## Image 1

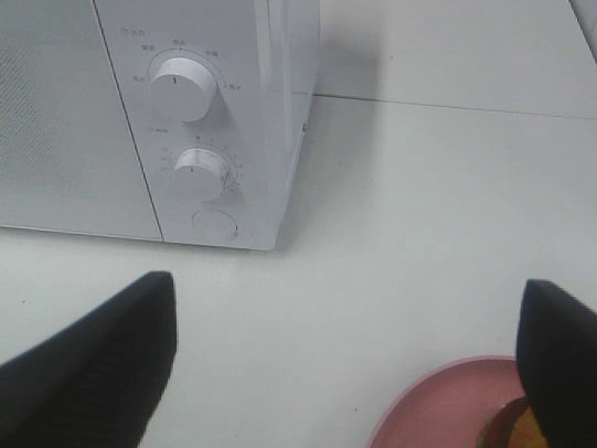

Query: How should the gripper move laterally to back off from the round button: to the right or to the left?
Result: right
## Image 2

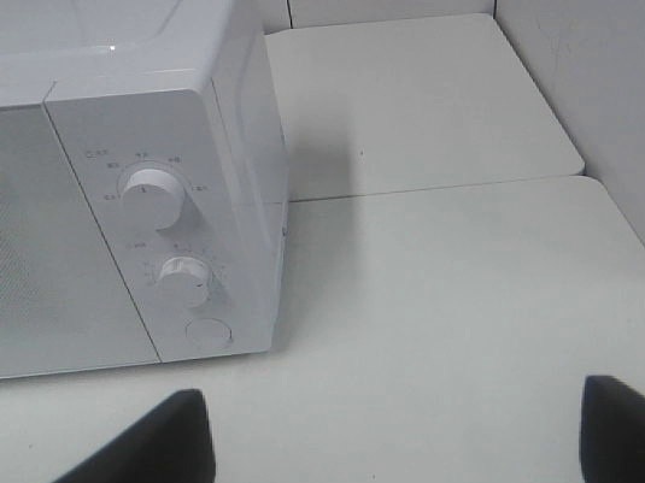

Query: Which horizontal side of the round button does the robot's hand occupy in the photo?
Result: right
